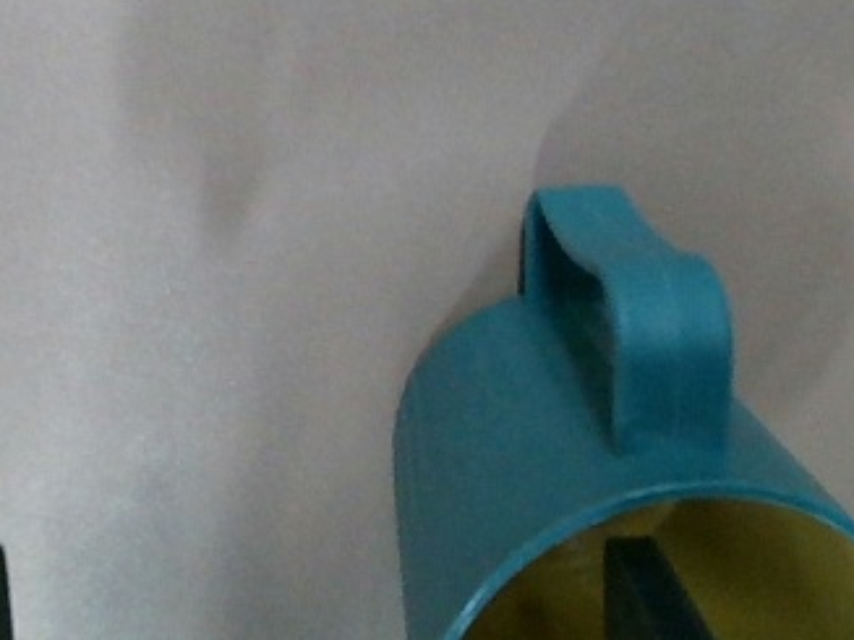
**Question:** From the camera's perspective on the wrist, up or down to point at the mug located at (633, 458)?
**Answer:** up

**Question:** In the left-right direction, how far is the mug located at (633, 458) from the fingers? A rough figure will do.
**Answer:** right 5 cm

